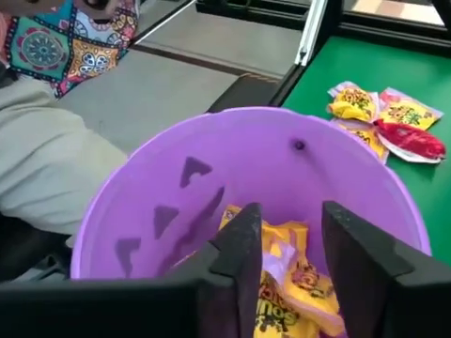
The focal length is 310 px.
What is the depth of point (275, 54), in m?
1.977
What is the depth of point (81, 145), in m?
0.532
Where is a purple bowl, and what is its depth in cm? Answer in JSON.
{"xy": [148, 216], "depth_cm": 21.2}
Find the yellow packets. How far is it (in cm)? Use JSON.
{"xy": [284, 281], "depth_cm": 20.5}
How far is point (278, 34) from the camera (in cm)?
215.2
